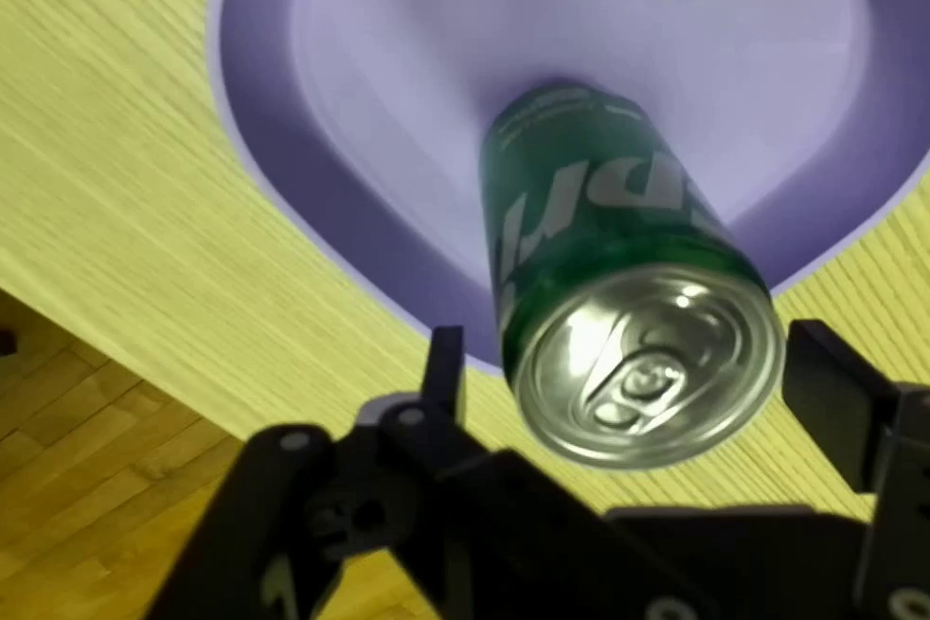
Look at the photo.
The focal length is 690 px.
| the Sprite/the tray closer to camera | The Sprite |
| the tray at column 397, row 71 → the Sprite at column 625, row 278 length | 0.119m |
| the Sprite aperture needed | 0.050m |
